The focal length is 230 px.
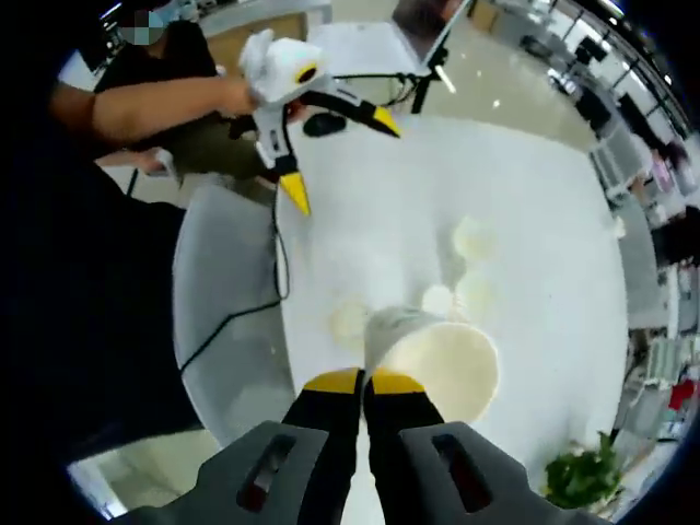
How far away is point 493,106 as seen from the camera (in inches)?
56.78

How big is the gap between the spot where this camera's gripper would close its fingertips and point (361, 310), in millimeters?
269

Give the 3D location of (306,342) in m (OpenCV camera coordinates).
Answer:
(-0.094, 0.133, 0.380)

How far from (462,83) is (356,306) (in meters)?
2.196

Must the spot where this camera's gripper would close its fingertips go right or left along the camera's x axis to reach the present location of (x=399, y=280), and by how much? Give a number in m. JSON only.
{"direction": "right", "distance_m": 0.057}

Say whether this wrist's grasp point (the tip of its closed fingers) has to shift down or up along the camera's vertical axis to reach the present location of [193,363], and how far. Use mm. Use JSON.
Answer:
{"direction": "down", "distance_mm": 78}

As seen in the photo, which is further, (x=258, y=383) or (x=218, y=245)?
(x=258, y=383)

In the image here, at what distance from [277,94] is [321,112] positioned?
0.347 metres

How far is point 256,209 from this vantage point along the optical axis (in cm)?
38.7

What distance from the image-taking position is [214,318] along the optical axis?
28.6 cm

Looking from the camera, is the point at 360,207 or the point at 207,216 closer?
the point at 207,216

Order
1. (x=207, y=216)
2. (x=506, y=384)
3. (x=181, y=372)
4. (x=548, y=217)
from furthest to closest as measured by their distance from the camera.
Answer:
(x=548, y=217)
(x=506, y=384)
(x=207, y=216)
(x=181, y=372)

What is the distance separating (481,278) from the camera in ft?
1.092

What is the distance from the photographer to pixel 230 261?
1.071 ft

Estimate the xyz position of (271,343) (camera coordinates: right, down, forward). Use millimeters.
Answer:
(-164, 143, 388)

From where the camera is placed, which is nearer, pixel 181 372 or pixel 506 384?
pixel 181 372

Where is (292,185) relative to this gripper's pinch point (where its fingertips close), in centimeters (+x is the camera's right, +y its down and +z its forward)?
(-7.9, -13.6, 8.7)

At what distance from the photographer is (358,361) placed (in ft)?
1.242

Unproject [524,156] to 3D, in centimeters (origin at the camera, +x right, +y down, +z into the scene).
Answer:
(47.4, -31.8, 49.6)

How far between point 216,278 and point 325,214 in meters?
0.228

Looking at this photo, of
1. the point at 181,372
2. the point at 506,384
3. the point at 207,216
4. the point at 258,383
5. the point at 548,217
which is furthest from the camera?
the point at 548,217

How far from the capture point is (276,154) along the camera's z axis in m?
0.204

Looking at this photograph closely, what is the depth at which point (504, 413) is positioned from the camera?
0.365m

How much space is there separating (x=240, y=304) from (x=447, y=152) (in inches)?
21.07

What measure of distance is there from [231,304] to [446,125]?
625mm

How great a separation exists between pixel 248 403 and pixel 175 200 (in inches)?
40.26

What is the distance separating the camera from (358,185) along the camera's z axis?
0.441 m
